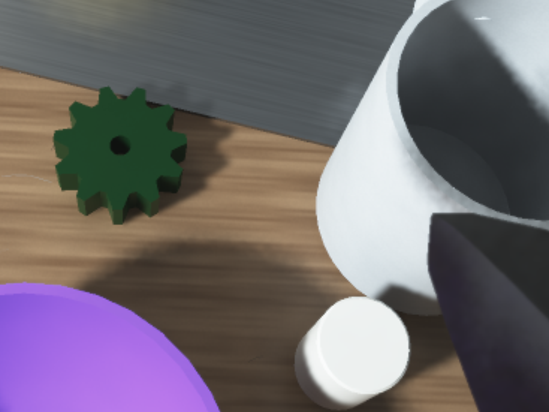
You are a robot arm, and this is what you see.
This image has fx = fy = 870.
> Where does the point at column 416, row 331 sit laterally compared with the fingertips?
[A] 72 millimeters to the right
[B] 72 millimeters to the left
A
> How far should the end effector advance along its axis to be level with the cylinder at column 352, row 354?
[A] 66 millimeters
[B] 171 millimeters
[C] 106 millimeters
C
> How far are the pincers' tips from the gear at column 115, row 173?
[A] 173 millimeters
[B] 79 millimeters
A
